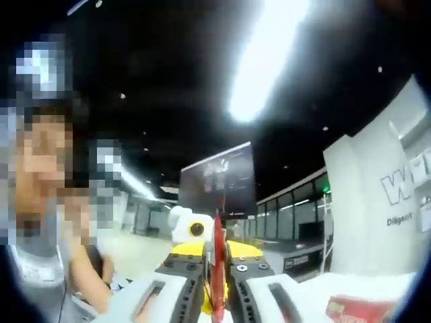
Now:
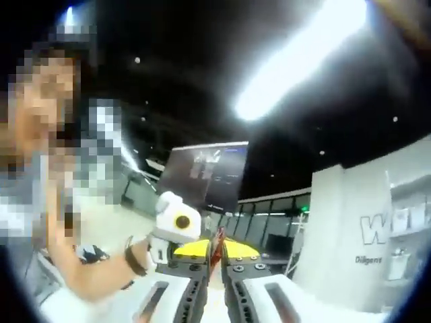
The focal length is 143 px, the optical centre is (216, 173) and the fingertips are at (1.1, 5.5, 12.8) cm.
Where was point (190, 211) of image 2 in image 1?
[202, 218]
